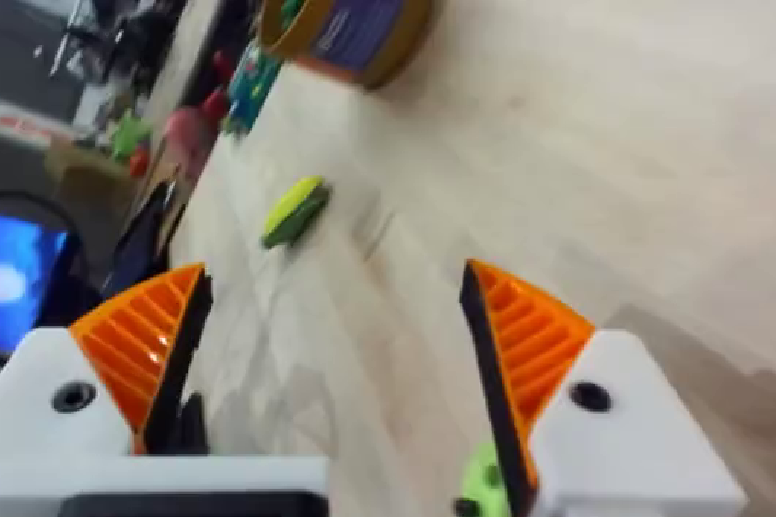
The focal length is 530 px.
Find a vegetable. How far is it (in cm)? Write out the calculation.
Position in the image: (294, 211)
Opposite edges: (262, 245), (324, 183)
Size in the image = sqrt((324 - 262)^2 + (245 - 183)^2) = 88 px
Actual size: about 8.7 cm
Distance = focal length * actual size / size in the image = 530 * 8.7 / 88 = 52.4 cm
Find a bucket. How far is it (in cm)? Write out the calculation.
Position in the image: (345, 37)
Opposite edges: (258, 45), (421, 45)
Size in the image = 421 - 258 = 163 px
Actual size: about 14.2 cm
Distance = focal length * actual size / size in the image = 530 * 14.2 / 163 = 46.2 cm
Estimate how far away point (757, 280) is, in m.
0.195
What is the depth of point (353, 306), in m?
0.425
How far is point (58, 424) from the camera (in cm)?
13.7
